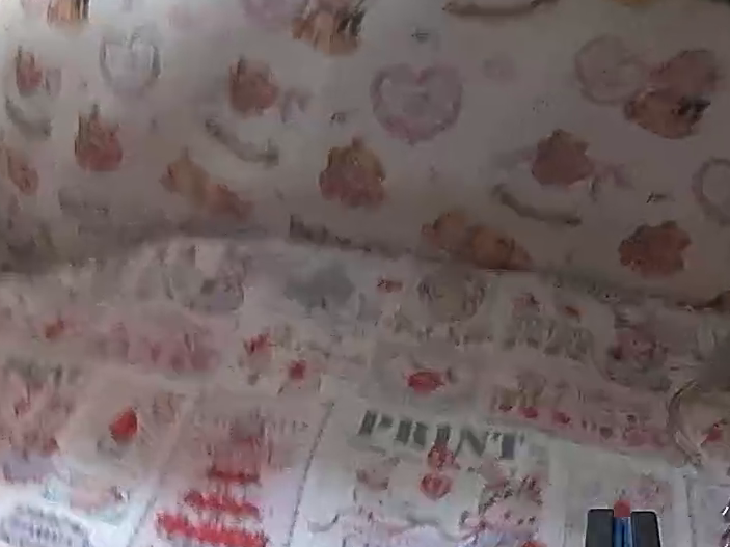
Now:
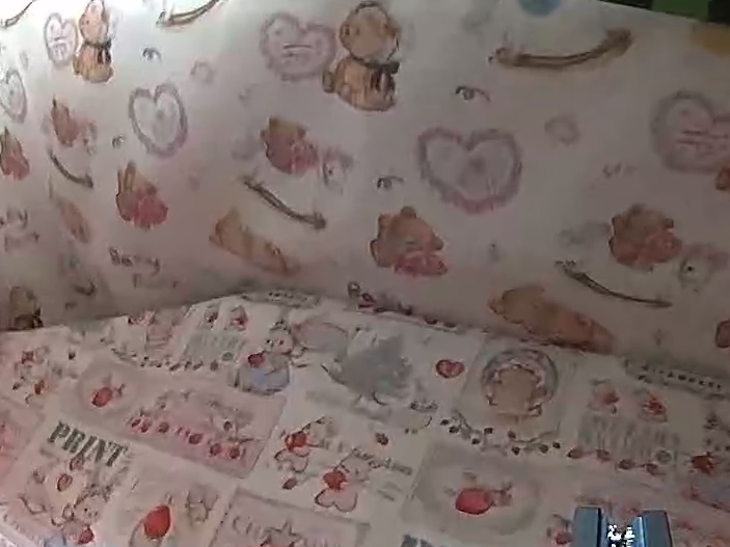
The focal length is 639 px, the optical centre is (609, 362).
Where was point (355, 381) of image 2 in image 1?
[305, 296]
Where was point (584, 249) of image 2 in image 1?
[510, 172]
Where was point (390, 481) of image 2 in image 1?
[348, 369]
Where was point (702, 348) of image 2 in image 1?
[607, 264]
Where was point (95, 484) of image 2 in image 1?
[55, 403]
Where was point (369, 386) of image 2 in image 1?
[318, 299]
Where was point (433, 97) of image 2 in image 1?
[390, 41]
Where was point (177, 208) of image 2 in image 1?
[134, 151]
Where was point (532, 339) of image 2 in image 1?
[458, 263]
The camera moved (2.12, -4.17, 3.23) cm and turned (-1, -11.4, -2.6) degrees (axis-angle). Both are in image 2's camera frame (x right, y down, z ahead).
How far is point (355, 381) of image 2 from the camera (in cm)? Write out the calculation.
In image 1: (305, 296)
Lens distortion: too large to triangulate
Depth ≈ 22.0 cm
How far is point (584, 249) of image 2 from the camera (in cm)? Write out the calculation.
In image 1: (510, 172)
Lens distortion: too large to triangulate
Depth ≈ 21.2 cm
